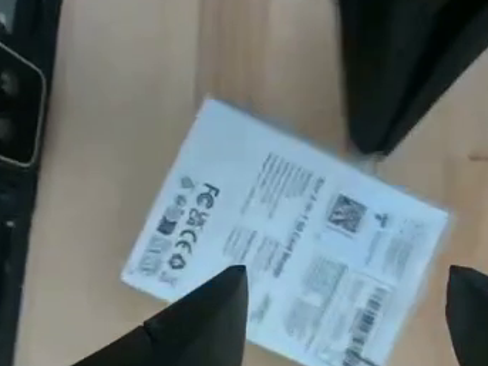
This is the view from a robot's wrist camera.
what's the forward distance to the packet from the fingertips along the gripper's axis
Options: 7.2 cm | 14.9 cm
7.2 cm
Tell me if the packet is further right than the fingers.
Options: Yes | No
No
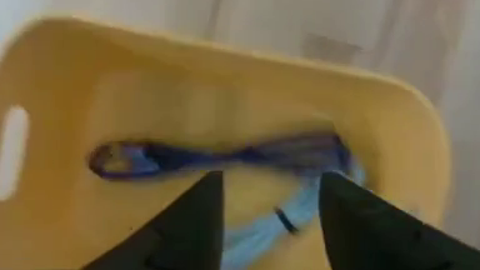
what's the forward distance to the yellow bin at [84, 103] from the fingertips along the gripper's axis
Options: 25.4 cm | 13.6 cm
13.6 cm
Tell me if the yellow bin at [84, 103] is further right than the fingers.
Options: Yes | No
No
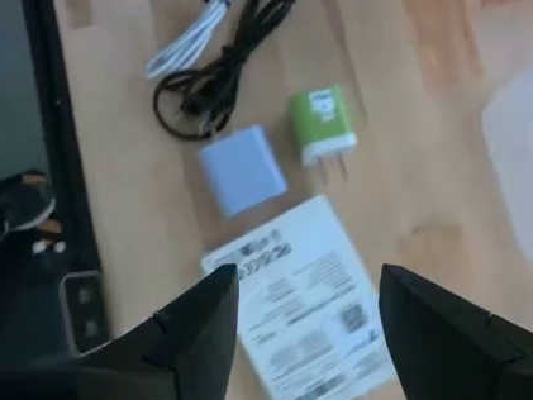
what's the forward distance to the grey-blue cube from the fingertips along the gripper's axis
Options: 13.1 cm | 2.8 cm | 6.0 cm | 28.5 cm
13.1 cm
Tell me if the grey-blue cube is further right than the fingers.
Options: No | Yes
No
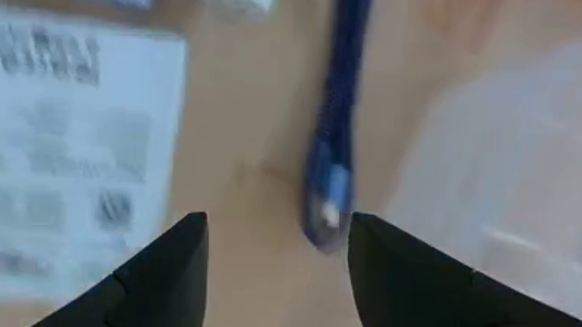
what's the forward distance to the pen at [341, 68] from the fingertips along the gripper's axis
Options: 5.9 cm | 8.4 cm | 4.2 cm | 11.9 cm
11.9 cm
Tell me if the pen at [341, 68] is further right than the fingers.
Options: No | Yes
Yes
